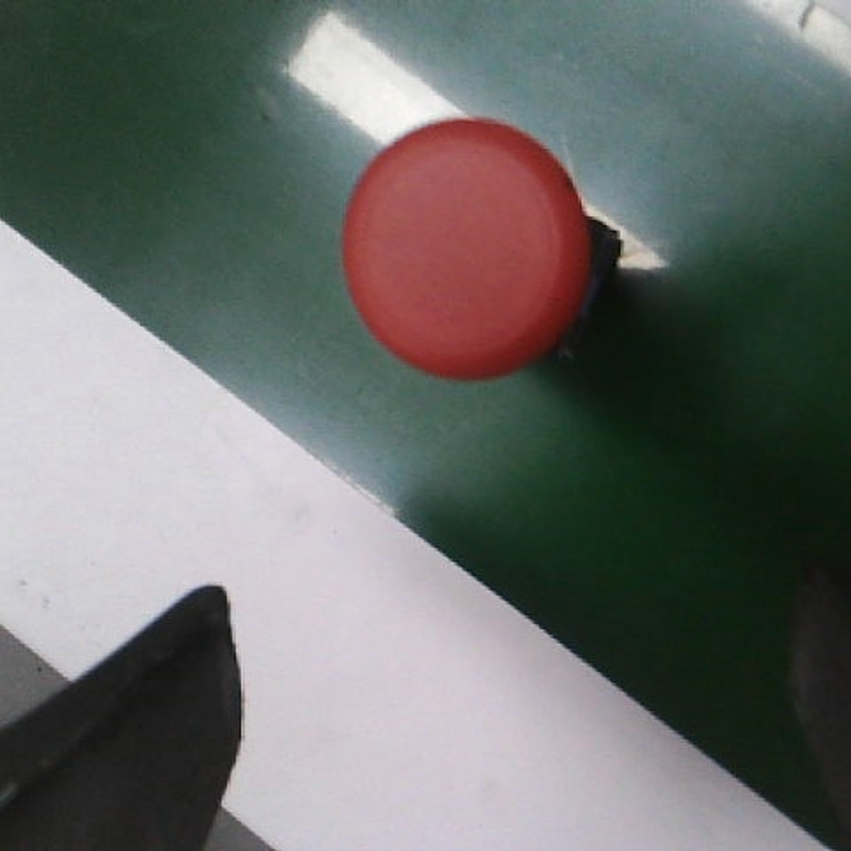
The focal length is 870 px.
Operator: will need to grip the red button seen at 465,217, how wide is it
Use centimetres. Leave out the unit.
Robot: 2.7
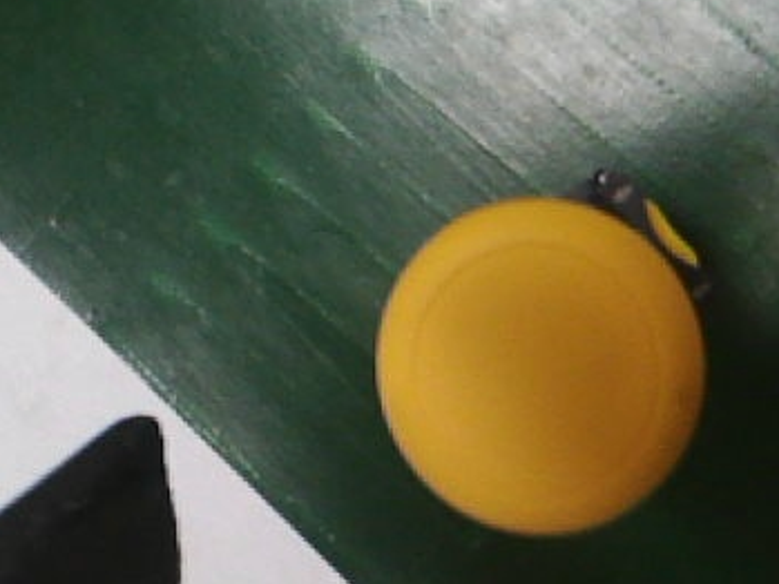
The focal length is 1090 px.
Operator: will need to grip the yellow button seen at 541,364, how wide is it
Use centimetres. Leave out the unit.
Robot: 4.0
